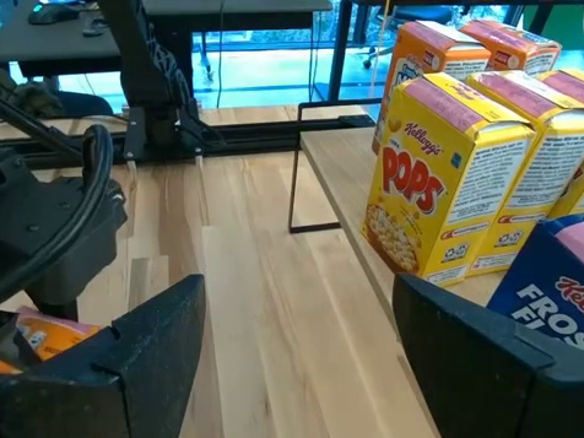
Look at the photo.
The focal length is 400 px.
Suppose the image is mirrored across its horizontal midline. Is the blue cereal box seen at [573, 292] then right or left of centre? Right
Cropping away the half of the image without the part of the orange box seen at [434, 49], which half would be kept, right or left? Right
